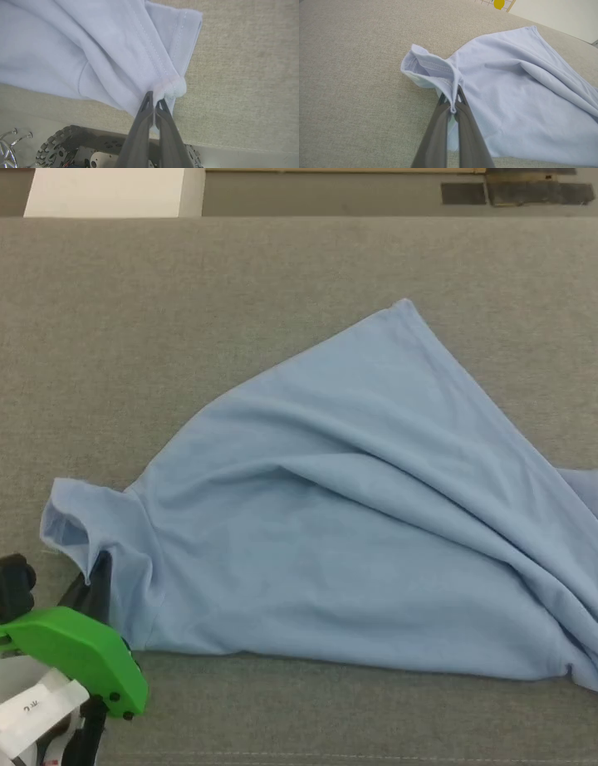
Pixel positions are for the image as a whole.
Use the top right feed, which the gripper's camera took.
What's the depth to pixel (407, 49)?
20.1 cm.
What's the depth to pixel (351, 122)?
14.0 cm.
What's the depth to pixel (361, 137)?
13.7 cm.
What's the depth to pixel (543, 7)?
93.6 cm.
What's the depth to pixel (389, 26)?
21.6 cm.
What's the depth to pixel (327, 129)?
13.2 cm.
